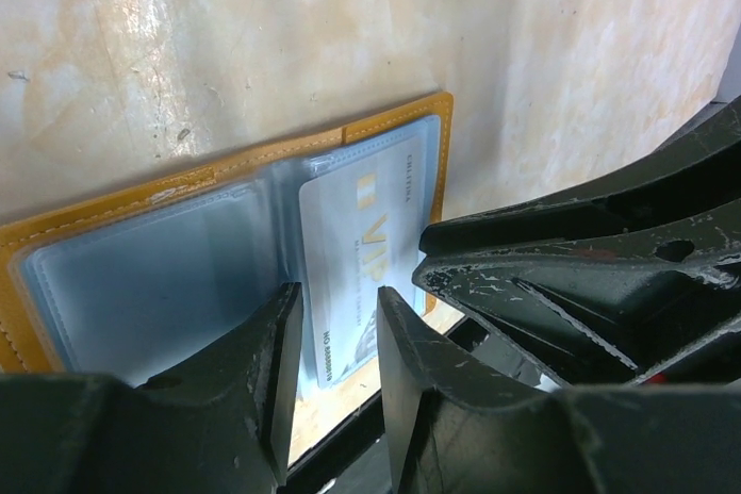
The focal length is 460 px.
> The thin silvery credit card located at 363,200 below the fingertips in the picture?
No.
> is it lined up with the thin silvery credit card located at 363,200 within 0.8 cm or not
no
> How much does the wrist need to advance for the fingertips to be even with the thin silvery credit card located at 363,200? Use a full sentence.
Along the gripper's pointing direction, the thin silvery credit card located at 363,200 lies ahead of the fingertips by 2.6 cm.
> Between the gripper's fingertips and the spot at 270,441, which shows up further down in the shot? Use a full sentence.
In the shot, the spot at 270,441 appears further down.
